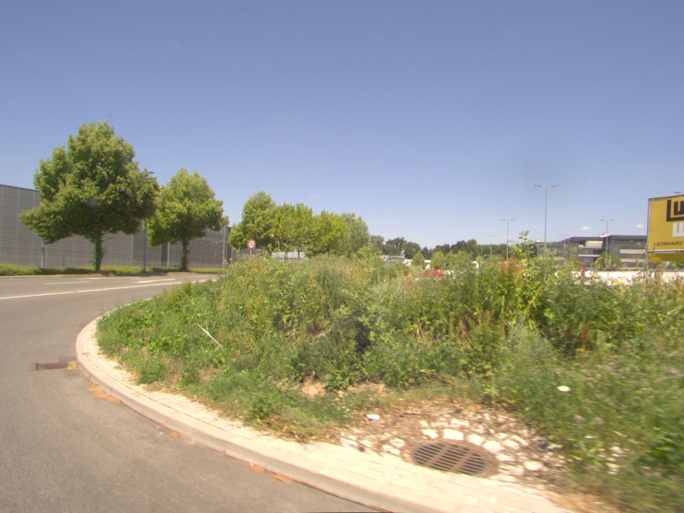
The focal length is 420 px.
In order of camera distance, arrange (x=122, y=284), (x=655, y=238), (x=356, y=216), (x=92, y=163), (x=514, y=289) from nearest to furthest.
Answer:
(x=514, y=289) < (x=655, y=238) < (x=122, y=284) < (x=92, y=163) < (x=356, y=216)

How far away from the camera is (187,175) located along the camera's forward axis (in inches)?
1561

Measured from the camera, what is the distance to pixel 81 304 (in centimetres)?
1478

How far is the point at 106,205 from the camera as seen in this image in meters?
30.6

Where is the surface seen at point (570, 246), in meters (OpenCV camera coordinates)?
(4.78, -0.21, 8.67)

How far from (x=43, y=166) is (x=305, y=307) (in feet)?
88.9

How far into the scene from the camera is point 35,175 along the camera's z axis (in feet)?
90.2

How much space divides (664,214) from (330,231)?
53717 mm

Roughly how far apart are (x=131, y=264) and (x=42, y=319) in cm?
3146

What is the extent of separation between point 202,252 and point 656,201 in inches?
2390

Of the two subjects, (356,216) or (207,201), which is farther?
(356,216)

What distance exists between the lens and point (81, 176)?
2821 centimetres

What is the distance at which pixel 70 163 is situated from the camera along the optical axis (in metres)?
28.4

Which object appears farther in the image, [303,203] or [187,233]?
[303,203]

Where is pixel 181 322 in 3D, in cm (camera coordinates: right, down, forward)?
(-331, 131, 874)

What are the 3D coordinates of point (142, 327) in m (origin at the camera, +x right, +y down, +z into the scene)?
(-4.70, 1.62, 10.01)

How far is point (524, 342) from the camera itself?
6.10m

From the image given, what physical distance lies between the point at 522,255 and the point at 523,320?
2040mm

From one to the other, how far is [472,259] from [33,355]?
25.3 feet

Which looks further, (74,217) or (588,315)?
(74,217)

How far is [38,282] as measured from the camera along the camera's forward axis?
21191mm

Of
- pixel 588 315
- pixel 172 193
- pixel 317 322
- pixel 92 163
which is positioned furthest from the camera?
pixel 172 193

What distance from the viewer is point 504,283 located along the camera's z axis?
22.7 ft
